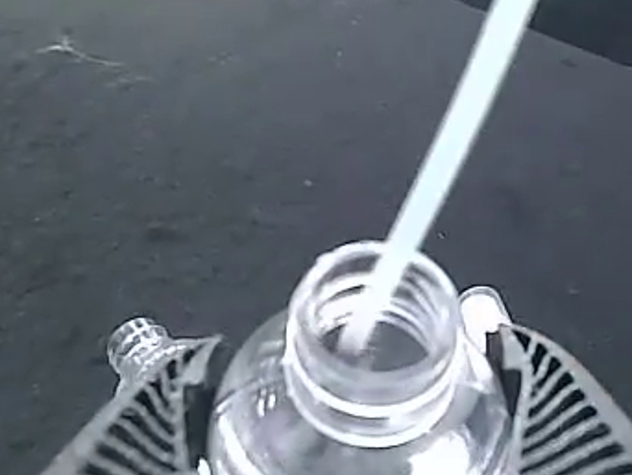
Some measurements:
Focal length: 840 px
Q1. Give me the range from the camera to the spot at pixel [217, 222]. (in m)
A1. 0.327 meters

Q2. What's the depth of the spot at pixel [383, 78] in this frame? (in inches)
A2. 15.7 inches

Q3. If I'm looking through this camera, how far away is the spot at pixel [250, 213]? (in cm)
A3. 33.2 centimeters

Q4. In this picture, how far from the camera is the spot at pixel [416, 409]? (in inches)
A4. 4.2 inches

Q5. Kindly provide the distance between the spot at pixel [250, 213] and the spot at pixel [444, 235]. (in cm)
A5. 7.7 centimeters

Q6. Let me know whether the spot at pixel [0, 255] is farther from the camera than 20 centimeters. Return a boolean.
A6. true

